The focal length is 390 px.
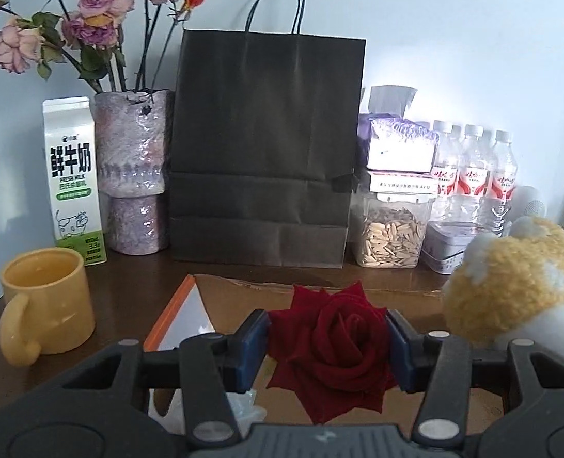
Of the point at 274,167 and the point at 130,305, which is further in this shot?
the point at 274,167

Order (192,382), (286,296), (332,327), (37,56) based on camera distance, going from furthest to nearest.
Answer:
(37,56)
(286,296)
(332,327)
(192,382)

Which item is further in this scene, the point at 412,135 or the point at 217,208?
the point at 217,208

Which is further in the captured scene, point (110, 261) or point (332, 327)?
point (110, 261)

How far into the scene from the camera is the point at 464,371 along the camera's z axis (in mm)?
76

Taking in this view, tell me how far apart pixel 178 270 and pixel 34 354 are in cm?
25.6

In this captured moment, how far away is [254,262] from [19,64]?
42.6 cm

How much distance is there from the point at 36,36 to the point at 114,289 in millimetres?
341

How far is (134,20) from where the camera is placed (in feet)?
1.729

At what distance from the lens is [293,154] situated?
0.517 meters

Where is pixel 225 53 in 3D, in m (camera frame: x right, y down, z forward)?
(-0.081, -0.235, 0.481)

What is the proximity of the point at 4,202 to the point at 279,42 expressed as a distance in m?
0.620

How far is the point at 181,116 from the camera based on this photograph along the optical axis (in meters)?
0.499

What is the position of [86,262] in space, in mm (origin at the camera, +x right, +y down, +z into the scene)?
(-283, 48, 505)

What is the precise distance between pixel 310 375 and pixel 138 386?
0.067 metres

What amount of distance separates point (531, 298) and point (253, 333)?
11.1cm

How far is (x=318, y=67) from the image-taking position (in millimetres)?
480

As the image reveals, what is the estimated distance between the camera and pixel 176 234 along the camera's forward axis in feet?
1.793

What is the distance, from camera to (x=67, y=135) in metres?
0.441

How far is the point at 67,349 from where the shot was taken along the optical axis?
33.0 cm

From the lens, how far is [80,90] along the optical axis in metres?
0.577

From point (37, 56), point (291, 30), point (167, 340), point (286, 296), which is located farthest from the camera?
point (291, 30)

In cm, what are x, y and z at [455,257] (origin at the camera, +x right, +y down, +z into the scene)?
(26.0, 4.3, 53.7)
